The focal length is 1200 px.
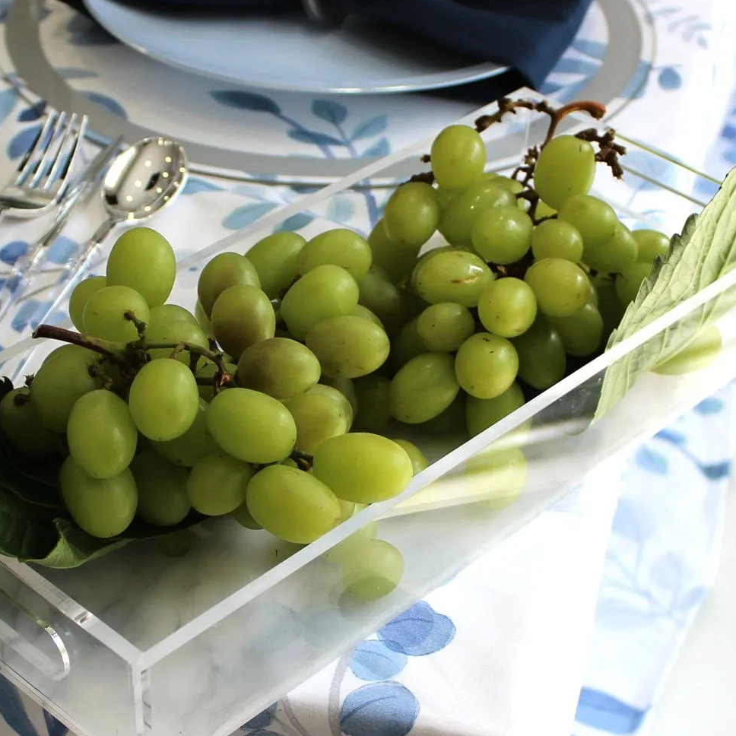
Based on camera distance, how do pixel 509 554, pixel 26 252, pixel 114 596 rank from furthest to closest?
pixel 26 252
pixel 509 554
pixel 114 596

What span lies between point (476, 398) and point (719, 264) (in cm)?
13

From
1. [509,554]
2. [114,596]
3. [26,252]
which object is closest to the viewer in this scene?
[114,596]

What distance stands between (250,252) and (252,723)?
7.8 inches

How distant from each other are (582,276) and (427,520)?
0.12 m

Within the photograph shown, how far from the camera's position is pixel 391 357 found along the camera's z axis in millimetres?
507

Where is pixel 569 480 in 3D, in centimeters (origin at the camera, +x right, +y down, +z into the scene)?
(8, 5, 51)

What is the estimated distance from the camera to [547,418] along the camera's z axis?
480mm

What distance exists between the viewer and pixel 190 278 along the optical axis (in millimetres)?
522

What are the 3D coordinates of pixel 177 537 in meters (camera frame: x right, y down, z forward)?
(-0.07, 0.06, 0.42)

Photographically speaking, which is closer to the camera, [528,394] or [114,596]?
[114,596]

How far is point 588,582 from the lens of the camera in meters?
0.52

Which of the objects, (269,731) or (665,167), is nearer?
(269,731)

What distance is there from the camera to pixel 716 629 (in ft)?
2.62

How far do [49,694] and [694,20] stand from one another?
0.70m

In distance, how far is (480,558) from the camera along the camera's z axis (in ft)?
1.57

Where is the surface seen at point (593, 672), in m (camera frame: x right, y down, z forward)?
(0.14, 0.19, 0.74)

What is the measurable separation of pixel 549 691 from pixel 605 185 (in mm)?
319

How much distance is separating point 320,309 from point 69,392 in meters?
0.11

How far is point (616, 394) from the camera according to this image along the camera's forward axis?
51cm

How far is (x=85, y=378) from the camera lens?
16.1 inches

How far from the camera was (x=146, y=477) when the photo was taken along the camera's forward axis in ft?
1.36
